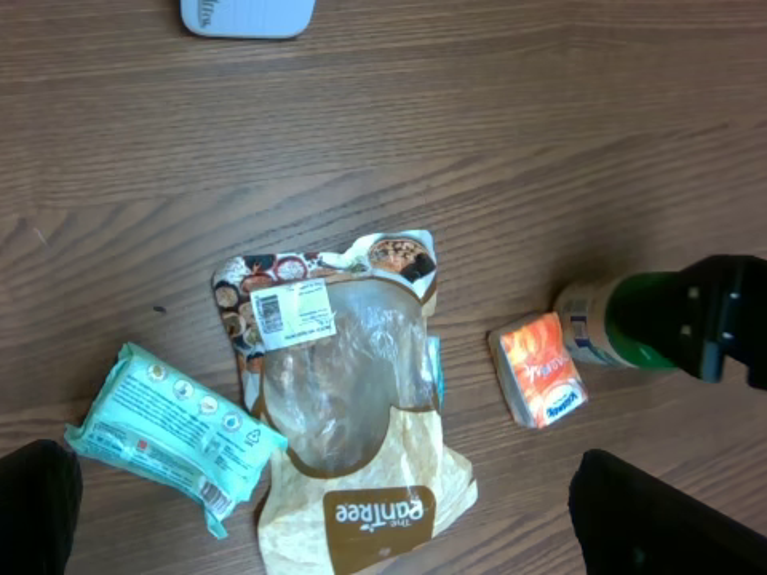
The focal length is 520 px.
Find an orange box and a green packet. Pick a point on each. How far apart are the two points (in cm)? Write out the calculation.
Orange box: at (537, 376), depth ≈ 38.0 cm
Green packet: at (165, 430), depth ≈ 32.1 cm
Gap across the image ≈ 25.6 cm
Depth gap = 38.0 - 32.1 = 5.9 cm
Straight-line distance = √(gap across the image² + depth gap²) = √(25.6² + 5.9²) = 26.3 cm
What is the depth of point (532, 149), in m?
0.426
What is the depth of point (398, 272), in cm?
33.8
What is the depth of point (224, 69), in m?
0.372
